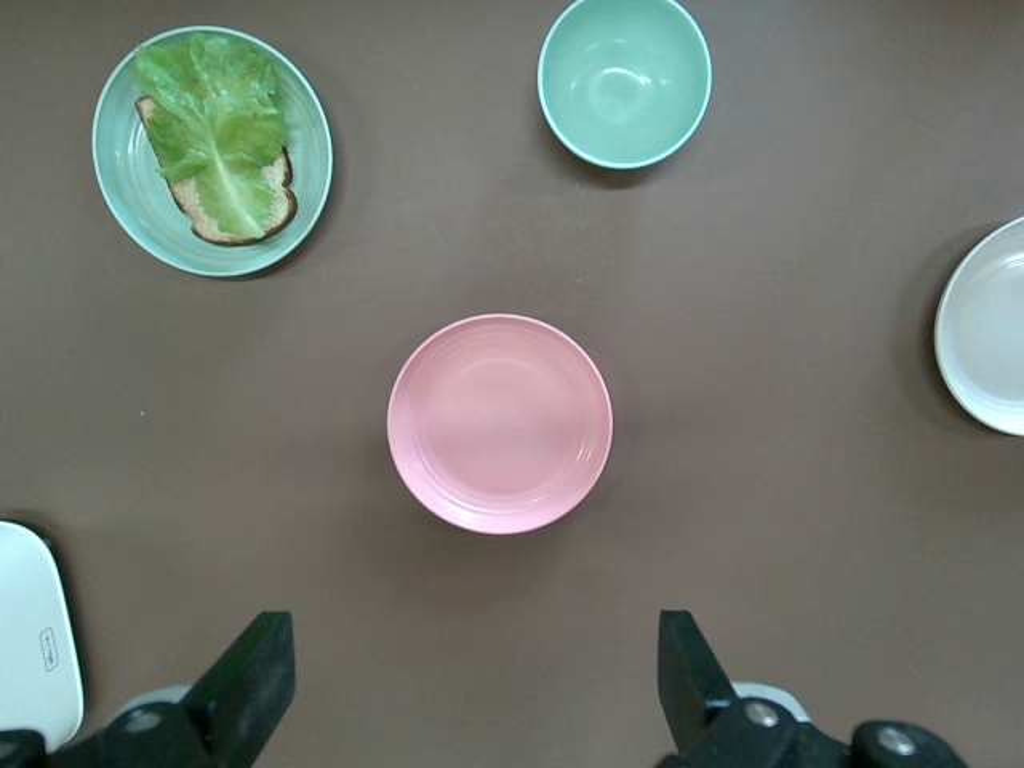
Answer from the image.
[request] Does the pink plate fit in 8.2 cm of space side to side?
(1) Yes
(2) No
[reply] (2)
[request] So how far away from us is the pink plate in this picture?
(1) 113 cm
(2) 57 cm
[reply] (2)
